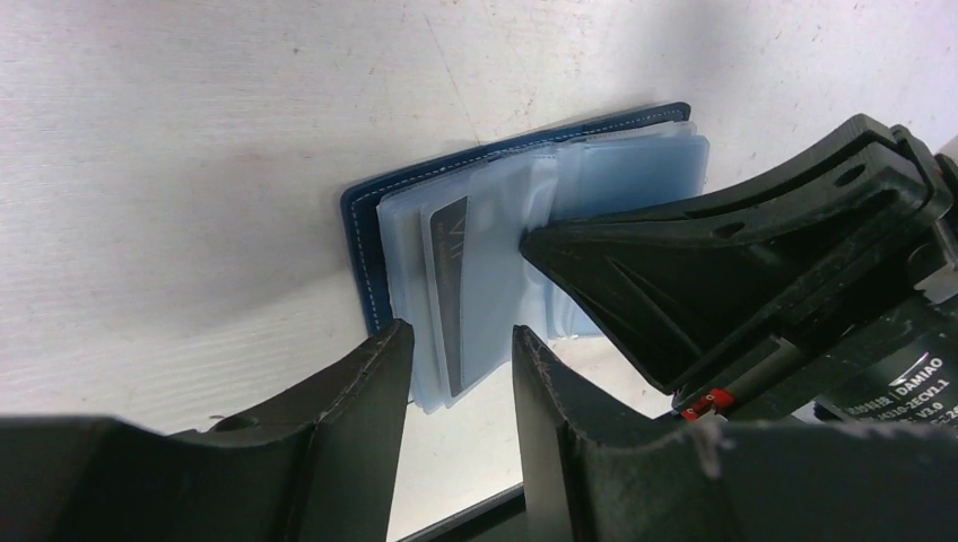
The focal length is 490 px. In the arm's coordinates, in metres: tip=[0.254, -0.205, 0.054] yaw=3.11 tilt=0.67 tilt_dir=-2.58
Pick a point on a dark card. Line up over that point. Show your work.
Dark card: at (449, 260)
Going straight down, the gripper lands at: (406, 280)
Offset right in the image ≈ 0.018 m
Offset up in the image ≈ 0.004 m
Image right, in the arm's axes = (cos(yaw), sin(yaw)) = (cos(3.11), sin(3.11)) = (-1.000, 0.032)
Image up, in the arm's axes = (-sin(yaw), cos(yaw)) = (-0.032, -1.000)
Move = offset right × image right + offset up × image up = 0.018 × (-1.000, 0.032) + 0.004 × (-0.032, -1.000) = (-0.018, -0.003) m
Goal = tip + move = (0.254, -0.205) + (-0.018, -0.003) = (0.236, -0.208) m
Length of the move = √((-0.018)² + (-0.003)²) = 0.018 m
Lined up before the move (within 0.02 m)? 0.018 < 0.02, so yes
